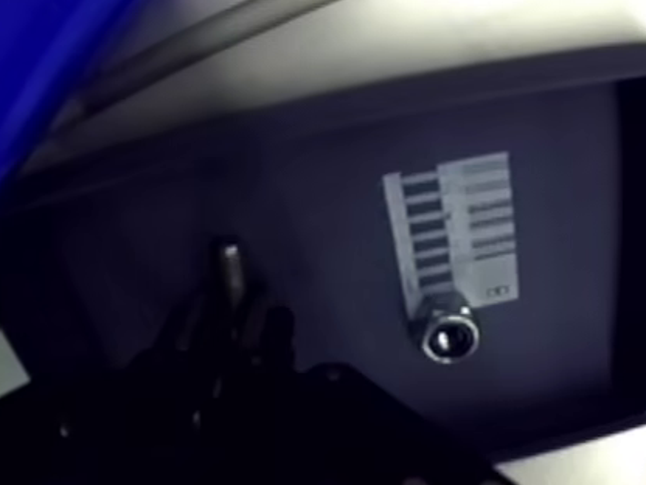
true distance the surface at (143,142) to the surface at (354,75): 0.060 m
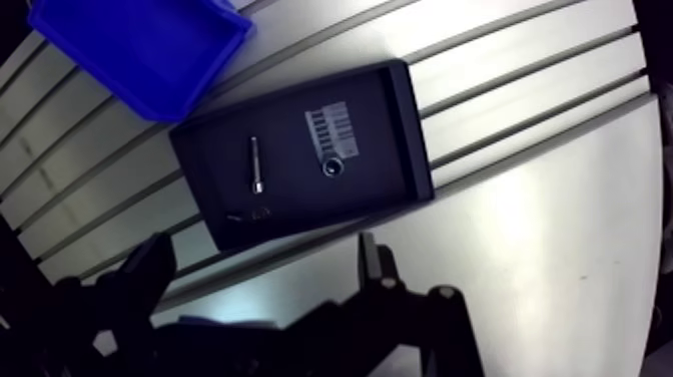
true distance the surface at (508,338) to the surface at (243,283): 0.338 m
